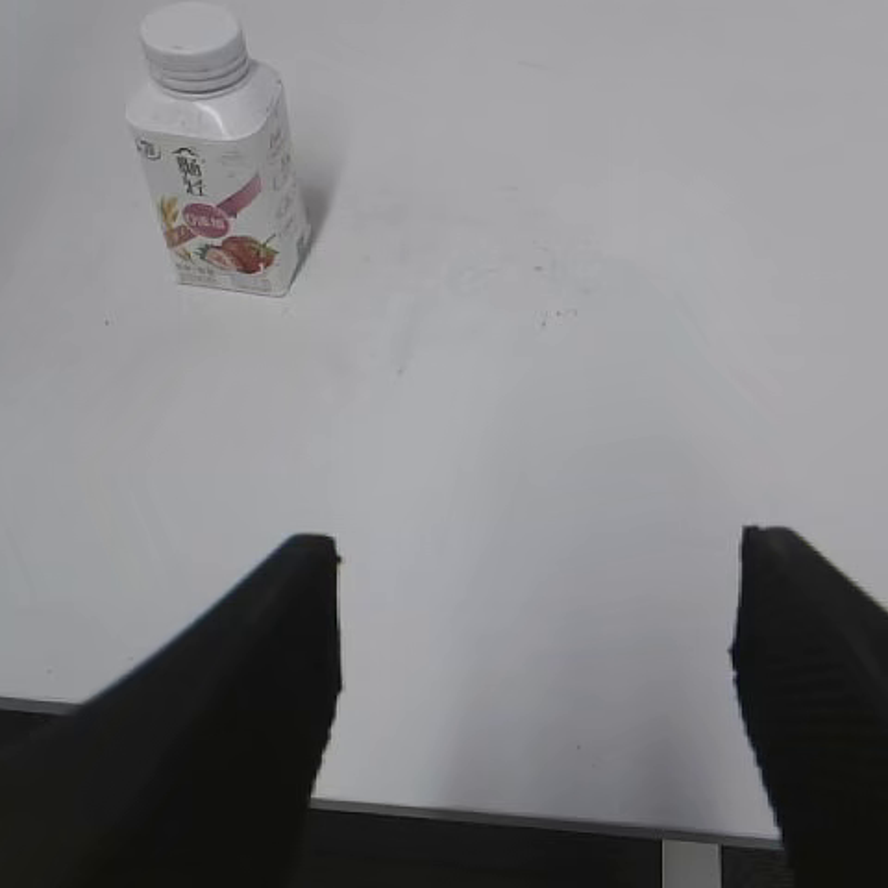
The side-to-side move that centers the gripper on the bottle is 131 millimetres to the left.
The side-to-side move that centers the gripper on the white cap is 129 millimetres to the left.
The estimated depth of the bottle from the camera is 372 millimetres.
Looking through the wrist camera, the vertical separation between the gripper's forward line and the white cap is 53 millimetres up.
